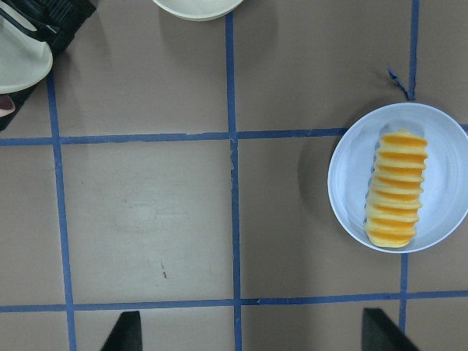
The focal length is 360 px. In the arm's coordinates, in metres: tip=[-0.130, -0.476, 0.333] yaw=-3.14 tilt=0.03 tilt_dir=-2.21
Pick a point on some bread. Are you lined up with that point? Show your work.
Bread: at (392, 199)
Spot straight below the gripper: (227, 207)
Gap right in the picture ≈ 0.209 m
Gap up in the picture ≈ 0.012 m
Picture right, in the arm's axes = (cos(yaw), sin(yaw)) = (cos(-3.14), sin(-3.14)) = (-1.000, -0.002)
Picture up, in the arm's axes = (-sin(yaw), cos(yaw)) = (0.002, -1.000)
Move = gap right × picture right + gap up × picture up = 0.209 × (-1.000, -0.002) + 0.012 × (0.002, -1.000) = (-0.209, -0.012) m
Goal = tip + move = (-0.130, -0.476) + (-0.209, -0.012) = (-0.339, -0.488) m
Length of the move = √((-0.209)² + (-0.012)²) = 0.209 m
Lined up (within 0.02 m)? 0.209 ≥ 0.02, so no
